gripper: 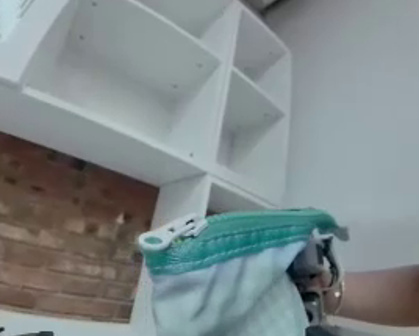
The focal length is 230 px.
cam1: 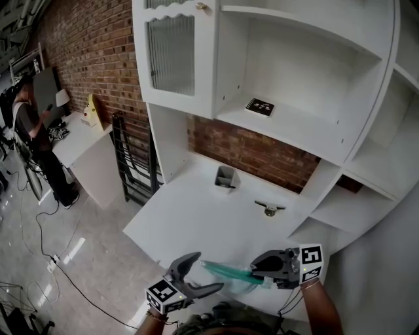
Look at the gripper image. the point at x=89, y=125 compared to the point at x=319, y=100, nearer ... The point at x=89, y=125
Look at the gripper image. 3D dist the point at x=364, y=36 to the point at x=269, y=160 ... 765 mm
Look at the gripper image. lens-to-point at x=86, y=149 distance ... 524 mm
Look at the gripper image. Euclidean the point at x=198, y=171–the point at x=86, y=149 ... 269 mm
